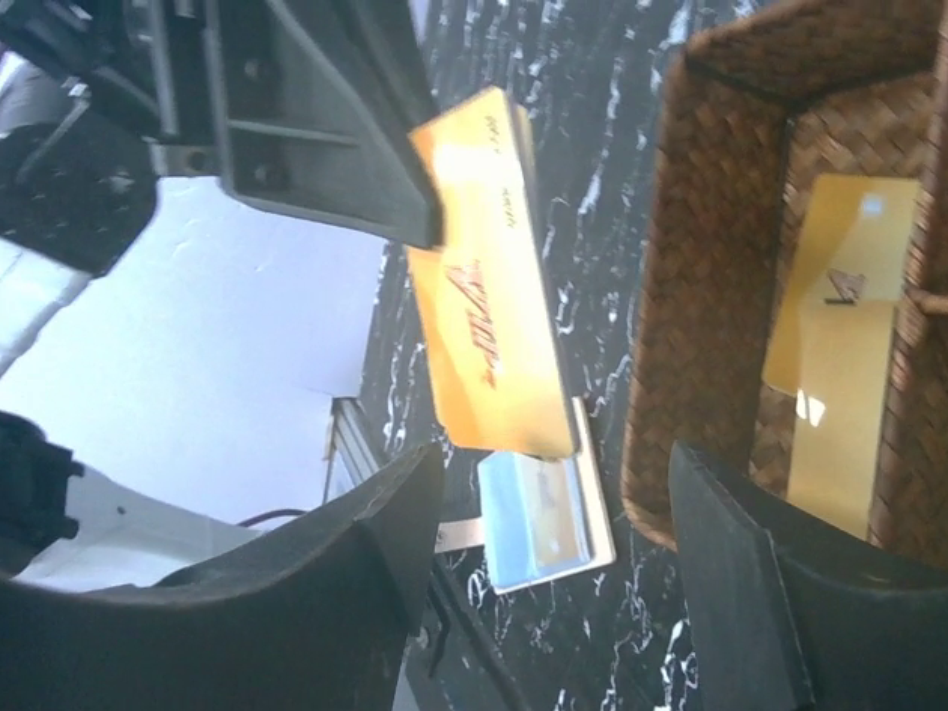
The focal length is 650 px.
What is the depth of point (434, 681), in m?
0.600
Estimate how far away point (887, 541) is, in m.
0.176
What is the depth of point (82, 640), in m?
0.044
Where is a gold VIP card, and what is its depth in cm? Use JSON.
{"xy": [503, 410], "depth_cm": 17.0}
